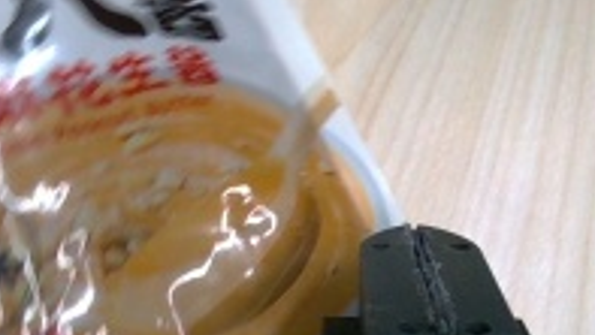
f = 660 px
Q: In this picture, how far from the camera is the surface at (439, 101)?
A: Depth: 14.0 centimeters.
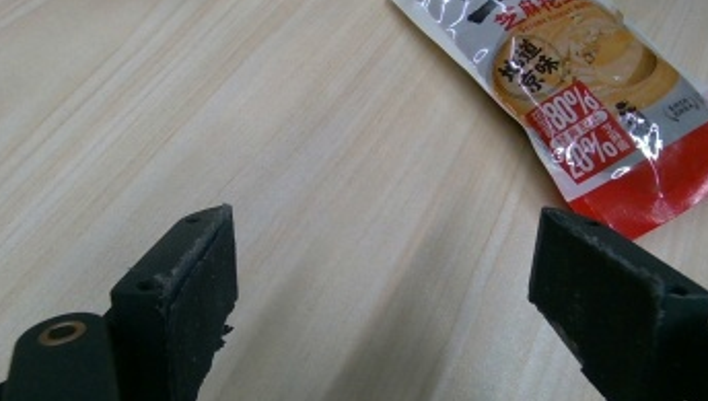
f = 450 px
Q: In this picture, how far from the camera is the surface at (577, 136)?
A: Depth: 14.9 centimeters.
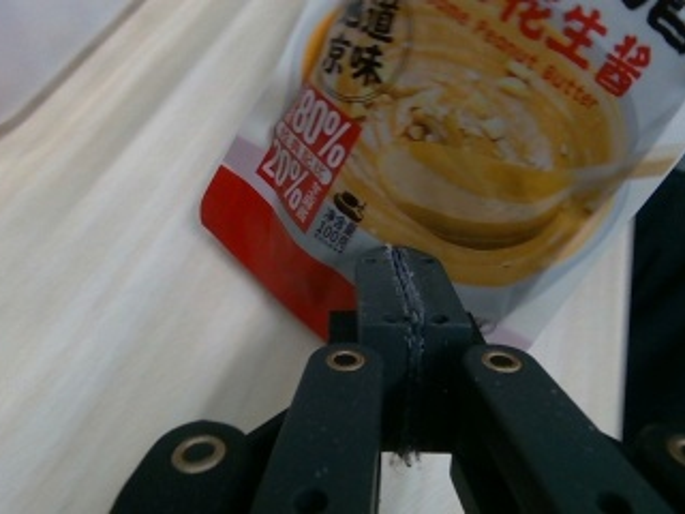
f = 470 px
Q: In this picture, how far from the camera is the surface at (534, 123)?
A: Depth: 10.3 centimeters.
